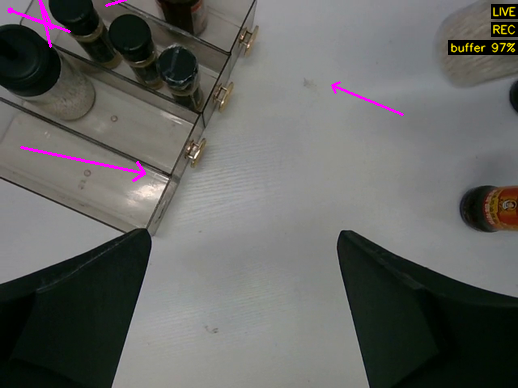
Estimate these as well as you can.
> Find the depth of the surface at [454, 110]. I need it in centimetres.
The distance from the camera to the surface at [454, 110] comes out to 45.9 centimeters.
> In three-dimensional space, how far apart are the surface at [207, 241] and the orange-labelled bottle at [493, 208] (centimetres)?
The real-world distance between the surface at [207, 241] and the orange-labelled bottle at [493, 208] is approximately 36.8 centimeters.
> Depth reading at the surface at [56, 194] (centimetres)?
In this image, the depth of the surface at [56, 194] is roughly 39.6 centimeters.
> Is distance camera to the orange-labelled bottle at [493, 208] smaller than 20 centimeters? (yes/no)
no
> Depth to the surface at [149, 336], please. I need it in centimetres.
From the viewpoint of this photo, the surface at [149, 336] is 40.0 centimeters away.
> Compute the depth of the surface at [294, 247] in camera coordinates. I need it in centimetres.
The distance from the camera to the surface at [294, 247] comes out to 42.4 centimeters.
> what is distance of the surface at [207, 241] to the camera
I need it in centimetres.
Relative to the camera, the surface at [207, 241] sits at a depth of 41.3 centimeters.
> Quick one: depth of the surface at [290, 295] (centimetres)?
The image puts the surface at [290, 295] at a depth of 42.1 centimeters.
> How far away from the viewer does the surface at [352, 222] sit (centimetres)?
The surface at [352, 222] sits 43.5 centimeters from the camera.
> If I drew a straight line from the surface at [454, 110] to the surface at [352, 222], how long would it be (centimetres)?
Between the surface at [454, 110] and the surface at [352, 222], the distance is 22.7 centimeters.
